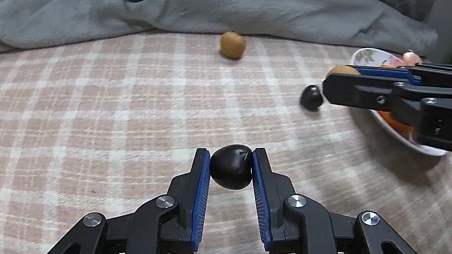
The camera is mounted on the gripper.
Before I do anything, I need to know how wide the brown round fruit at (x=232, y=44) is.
about 2.8 cm
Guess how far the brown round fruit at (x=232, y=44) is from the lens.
about 25.4 cm
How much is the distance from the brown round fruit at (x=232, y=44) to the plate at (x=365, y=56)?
about 18.1 cm
